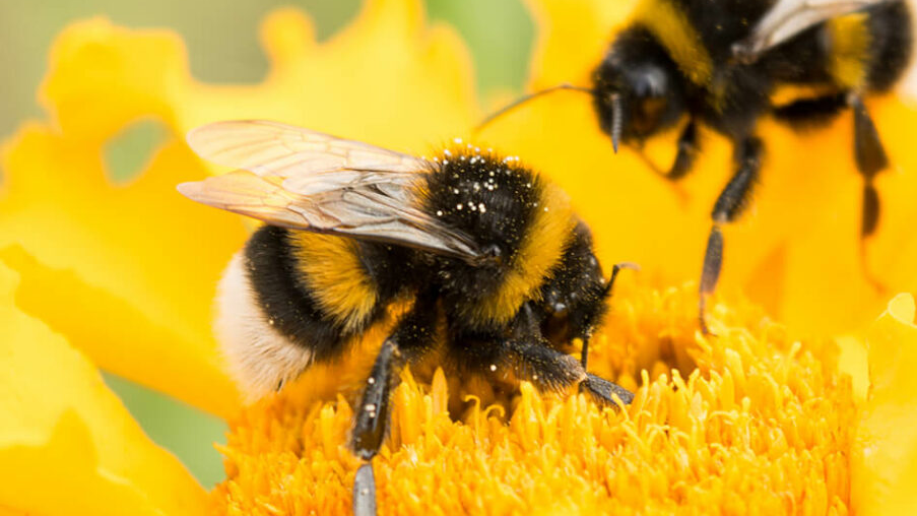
Input: Depth estimate for the black and yellow bumblebee at (766,53), please. In mm, please.
Output: ~94 mm
Input: Kindly provide the distance between point (273,412) and the black and yellow bumblebee at (766,53). In mm, please.
Output: ~25 mm
Input: Estimate how far from the lens the orange flower center at (627,473) is. In mm, please.
Output: ~78 mm
Input: Estimate the camera's range to point (273,412). In mm, please.
Output: ~87 mm
Input: What is the distance between the camera and point (380,495)? In mm, please.
Output: ~80 mm
Input: Quick one: depth of point (856,39)? In mm, please.
Output: ~96 mm
Input: Point (463,451) — depth? In mm, please.
Output: ~81 mm
Input: Say how far point (856,39) is from the orange flower center at (627,473). In mm, please.
Output: ~26 mm
